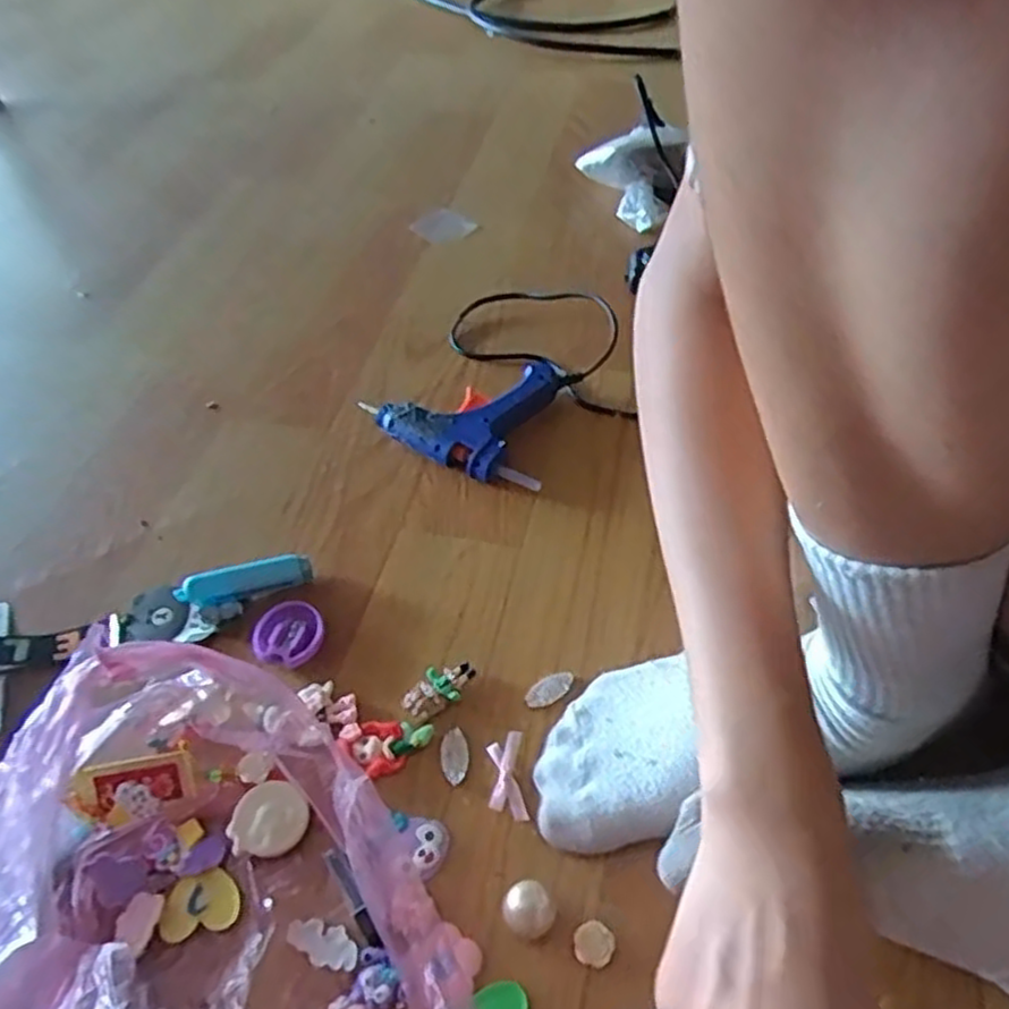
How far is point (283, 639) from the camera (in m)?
0.468
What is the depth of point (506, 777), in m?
0.419
